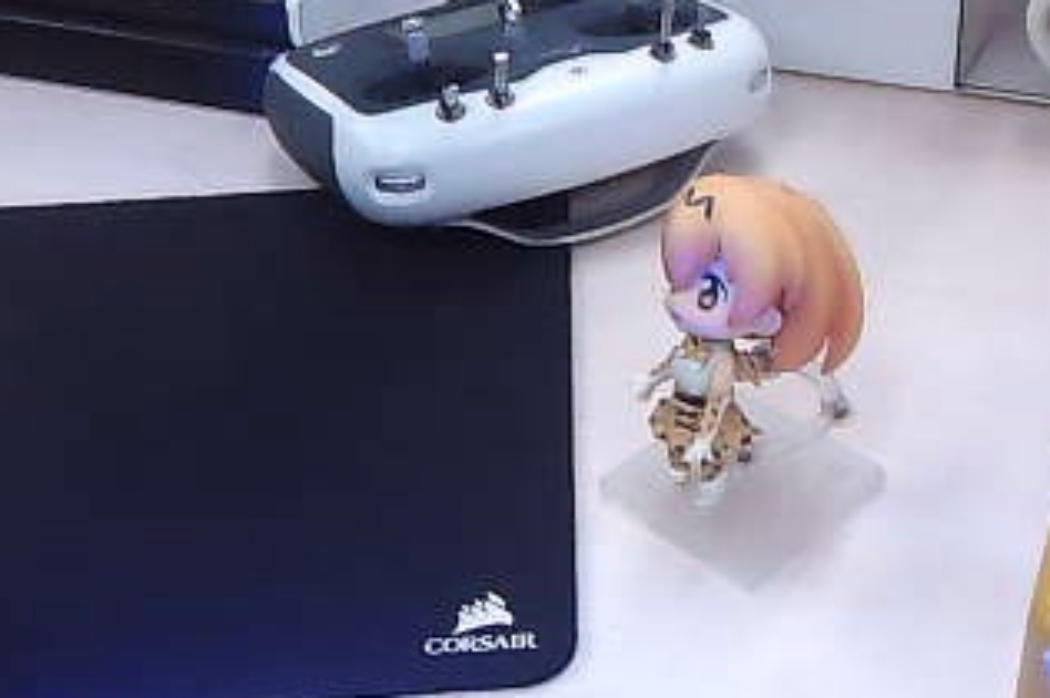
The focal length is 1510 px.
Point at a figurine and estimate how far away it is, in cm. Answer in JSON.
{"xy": [765, 304], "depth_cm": 38.7}
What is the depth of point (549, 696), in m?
0.38
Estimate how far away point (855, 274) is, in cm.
39.5
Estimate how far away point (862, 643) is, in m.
0.39
